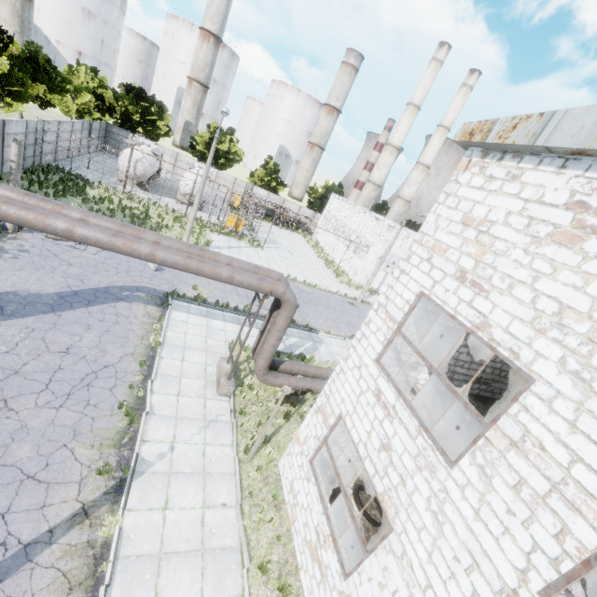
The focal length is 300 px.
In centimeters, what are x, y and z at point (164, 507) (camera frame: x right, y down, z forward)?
(-359, 561, 800)

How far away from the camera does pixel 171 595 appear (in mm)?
6617

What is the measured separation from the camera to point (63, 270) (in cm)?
1496

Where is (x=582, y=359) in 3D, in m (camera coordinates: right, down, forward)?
(3.79, 0.82, 3.98)

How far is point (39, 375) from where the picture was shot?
9.71 metres

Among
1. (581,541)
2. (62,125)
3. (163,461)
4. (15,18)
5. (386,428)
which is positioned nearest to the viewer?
(581,541)

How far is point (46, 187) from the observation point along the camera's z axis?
22.4m

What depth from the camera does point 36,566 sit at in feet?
20.2

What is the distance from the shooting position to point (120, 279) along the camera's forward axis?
16359 mm

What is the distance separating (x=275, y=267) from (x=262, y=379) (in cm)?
1820

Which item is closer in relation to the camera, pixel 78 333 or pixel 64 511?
pixel 64 511

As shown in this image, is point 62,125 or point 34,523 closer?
point 34,523

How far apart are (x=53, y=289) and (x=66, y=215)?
6715 millimetres

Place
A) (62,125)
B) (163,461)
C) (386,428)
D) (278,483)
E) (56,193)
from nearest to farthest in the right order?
(386,428), (163,461), (278,483), (56,193), (62,125)

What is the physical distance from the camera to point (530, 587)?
3.87 meters

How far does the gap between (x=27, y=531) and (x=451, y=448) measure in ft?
32.7

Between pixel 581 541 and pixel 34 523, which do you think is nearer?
pixel 581 541

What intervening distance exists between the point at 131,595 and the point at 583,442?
8.86 meters

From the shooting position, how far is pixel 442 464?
531 cm

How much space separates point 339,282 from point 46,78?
3482 centimetres

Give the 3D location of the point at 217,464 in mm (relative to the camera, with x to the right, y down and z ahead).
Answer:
(-2612, 5361, 9664)

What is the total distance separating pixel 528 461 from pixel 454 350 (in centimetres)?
557

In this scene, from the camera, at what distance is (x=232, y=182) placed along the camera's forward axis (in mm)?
47562
